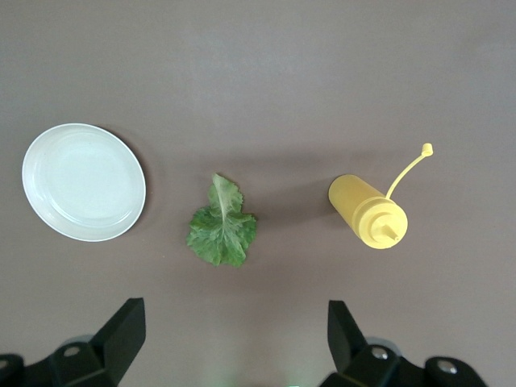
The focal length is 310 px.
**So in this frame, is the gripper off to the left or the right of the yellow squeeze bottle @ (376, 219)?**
left

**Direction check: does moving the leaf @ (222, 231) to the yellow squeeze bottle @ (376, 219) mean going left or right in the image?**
right

